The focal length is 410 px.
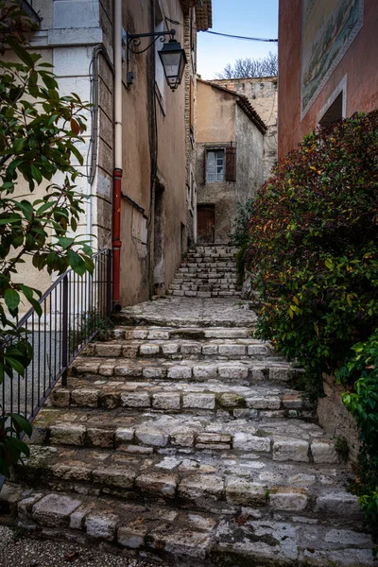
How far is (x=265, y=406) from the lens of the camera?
347 cm

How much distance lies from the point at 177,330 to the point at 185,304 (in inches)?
105

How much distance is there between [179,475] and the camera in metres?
2.78

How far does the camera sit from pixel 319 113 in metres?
6.47

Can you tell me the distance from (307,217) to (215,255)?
29.5ft

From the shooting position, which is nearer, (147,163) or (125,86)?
(125,86)

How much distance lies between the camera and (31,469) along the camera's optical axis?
2883 mm

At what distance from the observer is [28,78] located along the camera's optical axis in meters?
1.85

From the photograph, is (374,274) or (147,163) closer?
(374,274)

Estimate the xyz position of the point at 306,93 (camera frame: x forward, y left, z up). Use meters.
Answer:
(7.23, -2.08, 3.37)

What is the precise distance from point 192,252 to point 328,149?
31.7 ft

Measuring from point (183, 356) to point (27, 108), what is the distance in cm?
305

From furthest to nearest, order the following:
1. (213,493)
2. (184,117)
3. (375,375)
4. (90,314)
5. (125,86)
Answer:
(184,117), (125,86), (90,314), (213,493), (375,375)

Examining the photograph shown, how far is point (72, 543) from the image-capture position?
248 cm

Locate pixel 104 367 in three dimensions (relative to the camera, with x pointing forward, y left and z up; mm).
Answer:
(4098, 849, -839)

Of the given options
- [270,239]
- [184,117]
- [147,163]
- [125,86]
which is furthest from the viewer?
[184,117]

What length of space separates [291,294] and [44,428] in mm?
2190

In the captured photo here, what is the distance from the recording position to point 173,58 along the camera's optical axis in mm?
6219

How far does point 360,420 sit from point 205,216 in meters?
17.1

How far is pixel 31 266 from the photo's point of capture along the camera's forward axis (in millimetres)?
4938

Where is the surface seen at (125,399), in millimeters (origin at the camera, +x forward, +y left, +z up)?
(3592, 561, -1019)

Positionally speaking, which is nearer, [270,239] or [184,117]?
[270,239]

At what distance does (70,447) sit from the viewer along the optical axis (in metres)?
3.18
